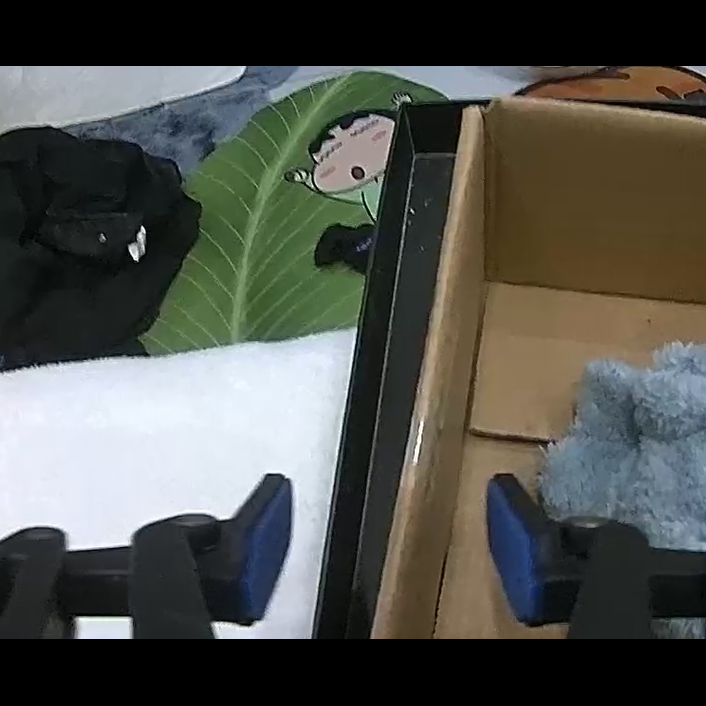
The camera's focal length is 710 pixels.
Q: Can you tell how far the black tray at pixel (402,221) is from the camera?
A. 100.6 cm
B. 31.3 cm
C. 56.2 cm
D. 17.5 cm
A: B
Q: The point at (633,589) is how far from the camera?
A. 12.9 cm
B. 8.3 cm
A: B
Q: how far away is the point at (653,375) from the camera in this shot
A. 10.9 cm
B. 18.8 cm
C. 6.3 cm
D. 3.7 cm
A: B
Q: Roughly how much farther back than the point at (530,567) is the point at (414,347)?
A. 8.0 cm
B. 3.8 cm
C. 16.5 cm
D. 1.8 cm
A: C
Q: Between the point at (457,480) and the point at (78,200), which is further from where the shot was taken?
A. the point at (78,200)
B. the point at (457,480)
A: A
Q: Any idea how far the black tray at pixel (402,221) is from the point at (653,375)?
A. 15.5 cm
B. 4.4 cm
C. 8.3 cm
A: A
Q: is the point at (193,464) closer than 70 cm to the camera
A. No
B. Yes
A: B
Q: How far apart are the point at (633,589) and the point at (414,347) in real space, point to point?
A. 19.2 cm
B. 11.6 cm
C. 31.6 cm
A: A
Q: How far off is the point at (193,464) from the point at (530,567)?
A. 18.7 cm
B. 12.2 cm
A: A
